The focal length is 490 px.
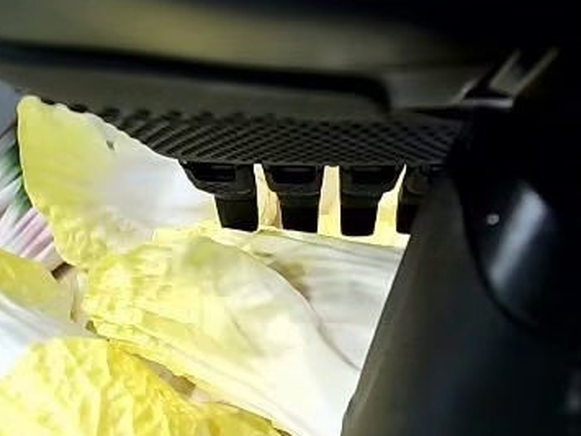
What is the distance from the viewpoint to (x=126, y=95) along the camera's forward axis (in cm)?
7.3

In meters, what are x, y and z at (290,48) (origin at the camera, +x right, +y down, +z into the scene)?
(0.000, -0.020, 0.063)

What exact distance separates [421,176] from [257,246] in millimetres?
95

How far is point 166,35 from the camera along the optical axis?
0.201ft

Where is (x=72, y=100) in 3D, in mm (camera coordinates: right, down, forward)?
(-30, -15, 73)

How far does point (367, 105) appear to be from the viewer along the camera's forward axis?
0.237ft

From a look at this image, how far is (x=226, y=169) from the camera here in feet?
0.429

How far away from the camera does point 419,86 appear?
6.5 cm

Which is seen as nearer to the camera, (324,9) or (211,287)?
(324,9)

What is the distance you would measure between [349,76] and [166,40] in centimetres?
2.2

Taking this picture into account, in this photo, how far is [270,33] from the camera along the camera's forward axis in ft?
0.200

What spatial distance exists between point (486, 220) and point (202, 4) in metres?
0.038

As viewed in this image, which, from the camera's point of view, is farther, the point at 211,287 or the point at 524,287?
the point at 211,287

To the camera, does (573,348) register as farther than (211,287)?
No

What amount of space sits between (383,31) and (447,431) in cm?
4.8

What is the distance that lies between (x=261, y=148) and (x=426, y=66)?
4.2 cm

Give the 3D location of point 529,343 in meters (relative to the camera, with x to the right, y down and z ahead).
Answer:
(0.025, 0.013, 0.050)

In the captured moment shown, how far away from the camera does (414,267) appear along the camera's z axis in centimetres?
6.4

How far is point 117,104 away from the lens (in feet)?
0.246

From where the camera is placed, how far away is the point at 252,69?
0.067m
